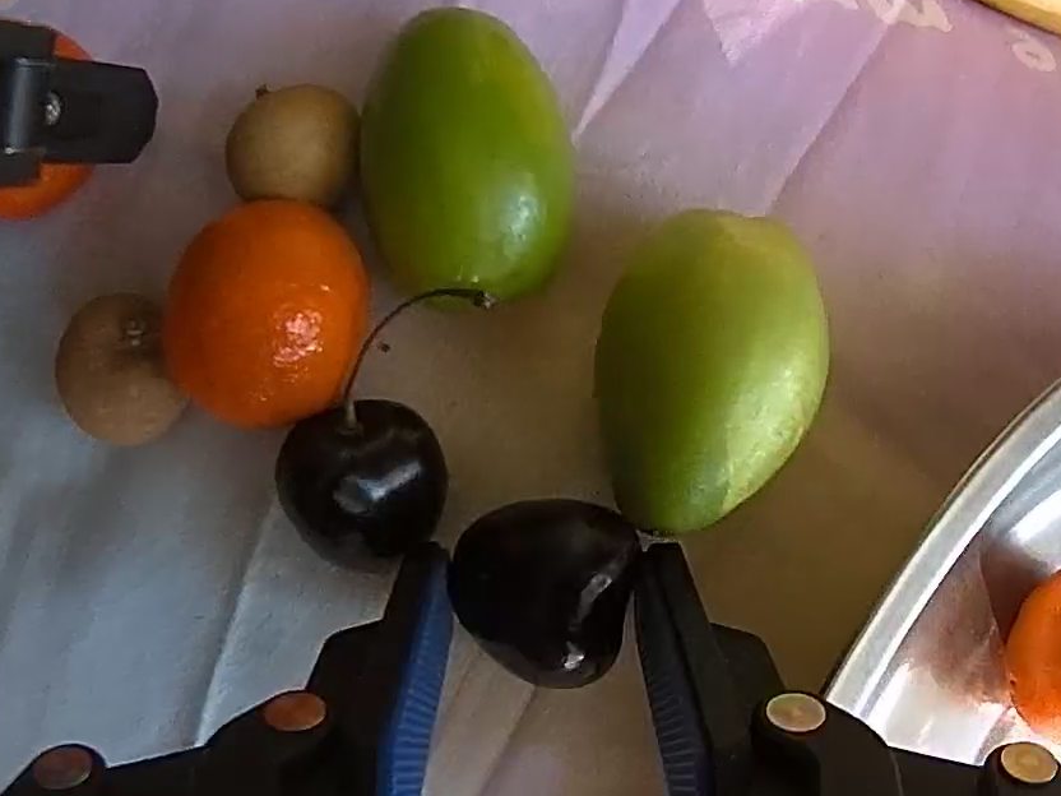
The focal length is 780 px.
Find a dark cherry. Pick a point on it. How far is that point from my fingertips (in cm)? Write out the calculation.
Where the fingertips would meet: at (541, 574), depth ≈ 12.9 cm
Dark cherry: at (543, 587), depth ≈ 10.8 cm
Forward = object depth - fingertip depth = 10.8 - 12.9 = -2.1 cm
Right of the fingertips ≈ 0.0 cm
Down from the fingertips ≈ -0.4 cm
Distance = √(forward² + right² + down²) = √((-2.1)² + 0.0² + (-0.4)²) = 2.1 cm
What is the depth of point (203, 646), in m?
0.126
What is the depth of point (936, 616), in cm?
13.0
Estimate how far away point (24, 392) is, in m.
0.132
